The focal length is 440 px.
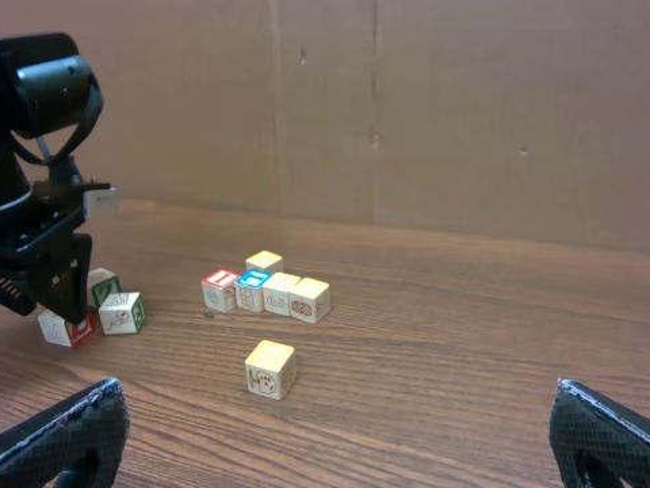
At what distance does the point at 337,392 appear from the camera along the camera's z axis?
0.350 m

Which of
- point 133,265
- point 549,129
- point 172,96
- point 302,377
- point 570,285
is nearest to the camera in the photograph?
point 302,377

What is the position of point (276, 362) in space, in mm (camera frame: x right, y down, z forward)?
(-37, 91, 340)

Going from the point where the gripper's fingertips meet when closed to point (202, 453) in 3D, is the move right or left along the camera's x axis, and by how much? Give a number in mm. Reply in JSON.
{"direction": "left", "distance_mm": 86}

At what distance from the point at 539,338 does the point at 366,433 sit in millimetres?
195

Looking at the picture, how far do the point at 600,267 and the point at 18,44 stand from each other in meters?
0.597

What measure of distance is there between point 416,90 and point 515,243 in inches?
9.36

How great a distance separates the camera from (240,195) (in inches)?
27.68

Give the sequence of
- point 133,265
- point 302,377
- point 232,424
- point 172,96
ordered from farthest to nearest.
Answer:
point 172,96, point 133,265, point 302,377, point 232,424

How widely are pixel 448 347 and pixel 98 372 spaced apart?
30.7 centimetres

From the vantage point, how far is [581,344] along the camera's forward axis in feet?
1.275

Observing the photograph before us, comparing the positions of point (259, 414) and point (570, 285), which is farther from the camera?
point (570, 285)

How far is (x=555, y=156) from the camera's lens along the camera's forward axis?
525 millimetres

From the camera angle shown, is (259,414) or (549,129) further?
(549,129)

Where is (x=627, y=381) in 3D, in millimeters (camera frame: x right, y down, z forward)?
(245, 111, 346)

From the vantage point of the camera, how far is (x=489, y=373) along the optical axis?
36.2 cm

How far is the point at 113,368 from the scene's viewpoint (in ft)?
1.262

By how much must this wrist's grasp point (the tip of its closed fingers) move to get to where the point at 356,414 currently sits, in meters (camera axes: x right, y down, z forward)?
(0.022, 0.093, 0.234)

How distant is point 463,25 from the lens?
503 millimetres

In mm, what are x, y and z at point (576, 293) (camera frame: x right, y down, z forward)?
(271, 53, 464)

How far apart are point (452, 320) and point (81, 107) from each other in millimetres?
371

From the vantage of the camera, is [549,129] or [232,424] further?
[549,129]

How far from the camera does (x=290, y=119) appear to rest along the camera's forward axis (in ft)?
2.046

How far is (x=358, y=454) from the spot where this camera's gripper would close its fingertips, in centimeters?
23.1

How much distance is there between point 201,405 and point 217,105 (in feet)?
1.508

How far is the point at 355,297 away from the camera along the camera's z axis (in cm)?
47.1

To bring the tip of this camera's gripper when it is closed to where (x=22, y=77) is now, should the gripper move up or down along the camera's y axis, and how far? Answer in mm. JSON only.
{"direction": "up", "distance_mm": 148}
